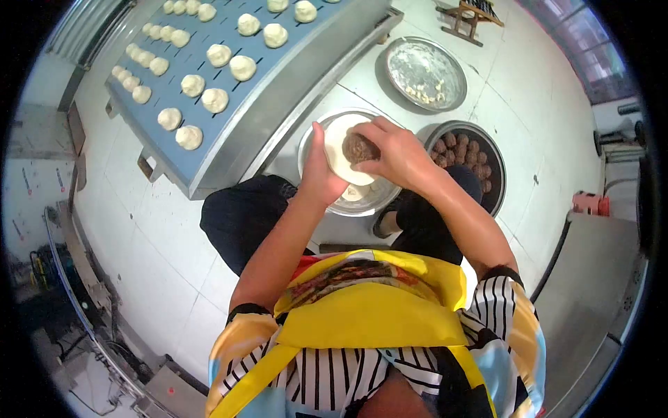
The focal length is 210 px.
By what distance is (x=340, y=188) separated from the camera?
0.350 metres

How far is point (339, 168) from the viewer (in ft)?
1.124

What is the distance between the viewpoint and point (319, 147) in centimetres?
30.6

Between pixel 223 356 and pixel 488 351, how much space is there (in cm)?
32.9

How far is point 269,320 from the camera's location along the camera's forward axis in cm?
25.9

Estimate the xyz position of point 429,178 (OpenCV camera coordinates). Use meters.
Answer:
(0.138, -0.038, 0.264)

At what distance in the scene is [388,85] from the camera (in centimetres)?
77.9

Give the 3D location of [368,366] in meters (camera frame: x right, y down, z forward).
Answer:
(0.042, 0.162, 0.170)

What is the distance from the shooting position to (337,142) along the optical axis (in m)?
0.339

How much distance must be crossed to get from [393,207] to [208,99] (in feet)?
2.288

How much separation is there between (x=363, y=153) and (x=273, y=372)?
0.314 meters

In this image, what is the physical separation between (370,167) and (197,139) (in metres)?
0.443

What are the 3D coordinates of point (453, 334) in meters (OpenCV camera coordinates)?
(0.157, 0.159, 0.195)

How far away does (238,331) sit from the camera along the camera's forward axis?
226 millimetres

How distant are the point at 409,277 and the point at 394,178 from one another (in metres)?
0.223

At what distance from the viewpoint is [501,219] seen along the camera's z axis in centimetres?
82.4

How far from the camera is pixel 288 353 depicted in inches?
7.74
